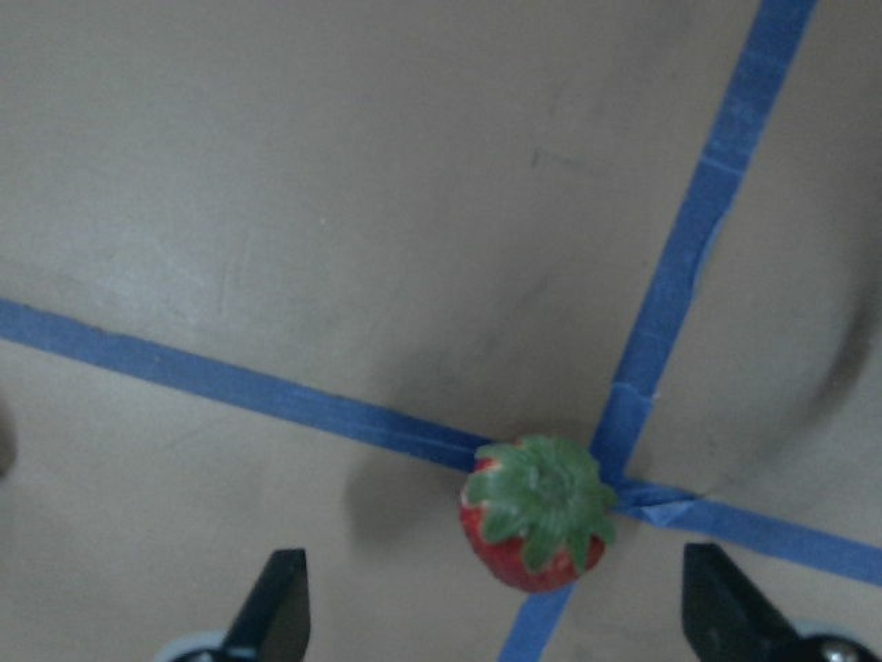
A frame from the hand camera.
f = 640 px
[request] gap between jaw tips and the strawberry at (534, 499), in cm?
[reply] 4.3 centimetres
